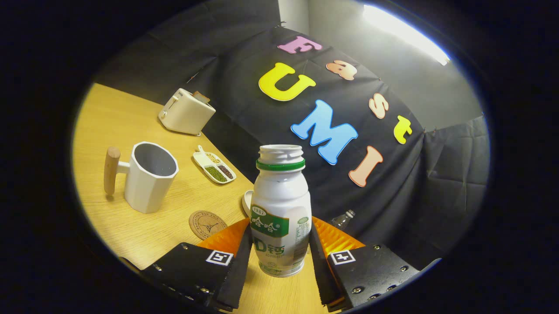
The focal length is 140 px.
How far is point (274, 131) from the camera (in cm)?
77.5
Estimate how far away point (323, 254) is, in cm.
7.3
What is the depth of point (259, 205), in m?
0.099
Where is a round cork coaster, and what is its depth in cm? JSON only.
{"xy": [206, 223], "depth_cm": 23.1}
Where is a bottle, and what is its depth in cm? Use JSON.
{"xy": [280, 203], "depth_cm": 9.5}
